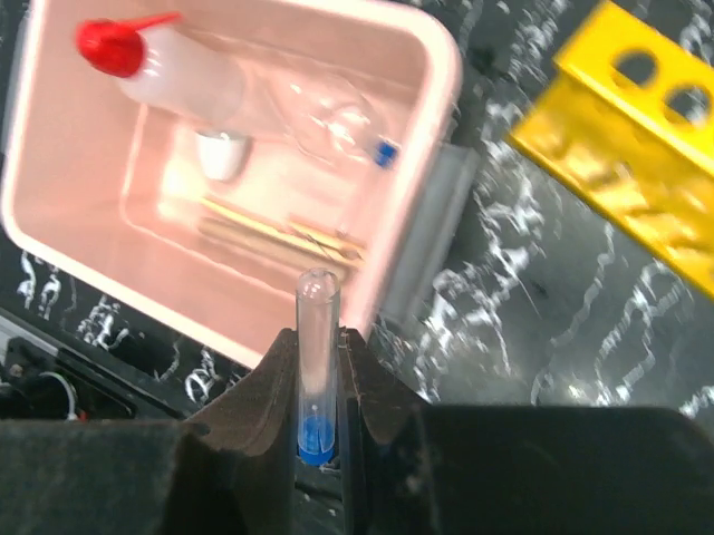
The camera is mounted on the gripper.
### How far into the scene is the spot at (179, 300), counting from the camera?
32.2 centimetres

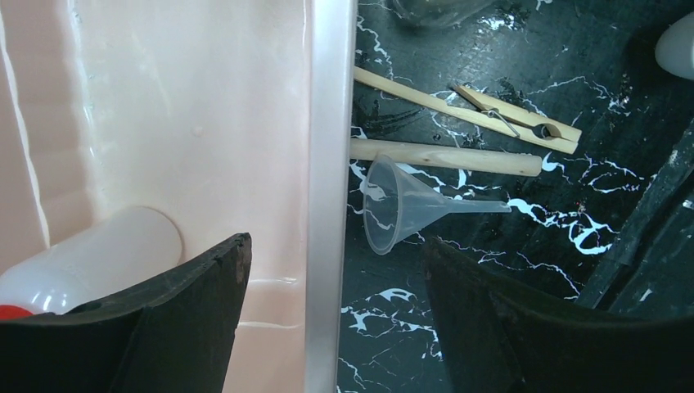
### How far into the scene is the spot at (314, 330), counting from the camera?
12.9 centimetres

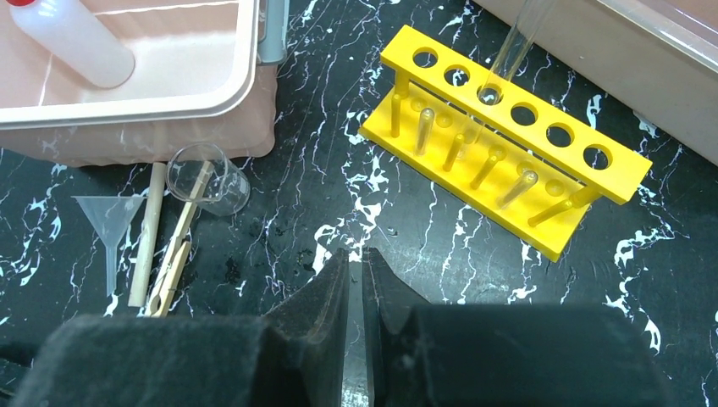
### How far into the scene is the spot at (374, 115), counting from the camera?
38.9 centimetres

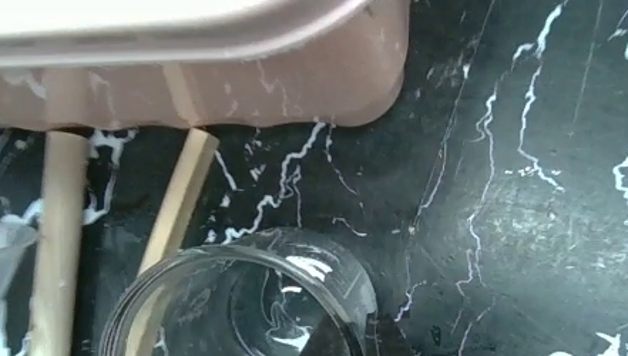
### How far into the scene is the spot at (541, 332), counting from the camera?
19.7 centimetres

